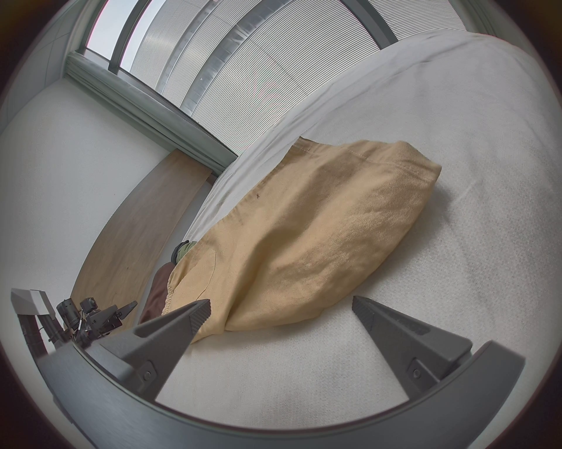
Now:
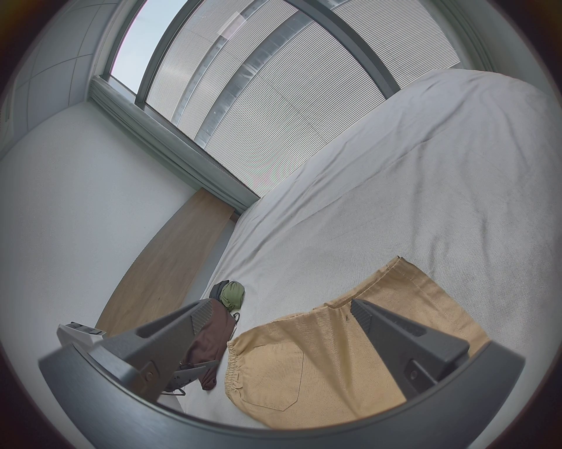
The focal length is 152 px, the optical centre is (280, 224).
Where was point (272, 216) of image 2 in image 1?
[243, 167]
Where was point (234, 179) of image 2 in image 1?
[209, 137]
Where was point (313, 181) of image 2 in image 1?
[290, 123]
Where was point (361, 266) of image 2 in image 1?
hidden
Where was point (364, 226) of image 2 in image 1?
[344, 141]
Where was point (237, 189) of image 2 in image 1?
[214, 148]
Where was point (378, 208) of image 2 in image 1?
[364, 119]
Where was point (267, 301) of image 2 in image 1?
hidden
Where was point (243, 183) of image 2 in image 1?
[221, 141]
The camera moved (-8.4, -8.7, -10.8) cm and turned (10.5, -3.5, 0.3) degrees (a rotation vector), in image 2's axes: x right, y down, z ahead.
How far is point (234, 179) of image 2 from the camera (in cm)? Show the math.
Same point in image 1: (209, 137)
Lens distortion: too large to triangulate
Depth ≈ 127.1 cm
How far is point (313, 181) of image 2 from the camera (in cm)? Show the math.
Same point in image 1: (290, 123)
Lens distortion: too large to triangulate
Depth ≈ 68.8 cm
